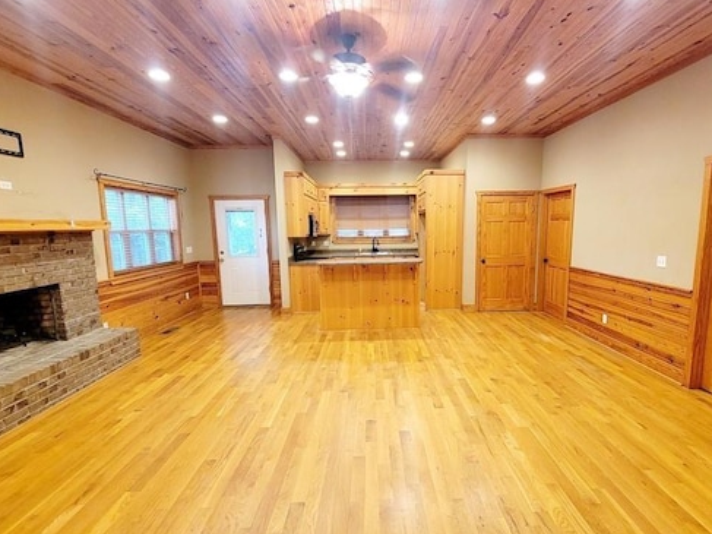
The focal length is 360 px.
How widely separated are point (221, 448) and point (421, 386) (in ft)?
5.68

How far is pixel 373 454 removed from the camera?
7.70 feet

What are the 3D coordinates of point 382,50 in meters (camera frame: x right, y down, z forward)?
(0.24, -1.76, 3.01)

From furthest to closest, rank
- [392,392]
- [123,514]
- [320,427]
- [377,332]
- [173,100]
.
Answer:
1. [377,332]
2. [173,100]
3. [392,392]
4. [320,427]
5. [123,514]

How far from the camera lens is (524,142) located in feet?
19.0

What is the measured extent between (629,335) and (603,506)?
2683 millimetres

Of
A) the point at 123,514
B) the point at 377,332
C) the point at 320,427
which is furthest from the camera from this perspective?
the point at 377,332

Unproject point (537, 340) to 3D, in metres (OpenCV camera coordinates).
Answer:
(2.39, 0.96, 4.45)

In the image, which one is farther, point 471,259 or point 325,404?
point 471,259

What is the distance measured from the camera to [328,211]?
7717mm

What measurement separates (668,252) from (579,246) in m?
1.51

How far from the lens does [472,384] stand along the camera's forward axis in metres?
3.30

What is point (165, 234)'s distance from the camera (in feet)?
20.7

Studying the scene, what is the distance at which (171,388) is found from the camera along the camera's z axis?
352 centimetres

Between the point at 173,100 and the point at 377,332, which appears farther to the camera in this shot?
the point at 377,332

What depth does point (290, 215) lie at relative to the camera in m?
6.28

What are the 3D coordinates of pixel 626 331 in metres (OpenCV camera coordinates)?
(3.08, 0.73, 3.77)

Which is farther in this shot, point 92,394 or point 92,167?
point 92,167

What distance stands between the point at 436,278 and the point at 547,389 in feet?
10.8

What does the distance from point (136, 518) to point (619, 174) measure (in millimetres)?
5250

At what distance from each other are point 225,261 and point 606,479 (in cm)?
651

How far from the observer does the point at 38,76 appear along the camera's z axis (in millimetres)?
3811

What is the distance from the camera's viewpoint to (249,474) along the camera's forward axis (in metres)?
2.23
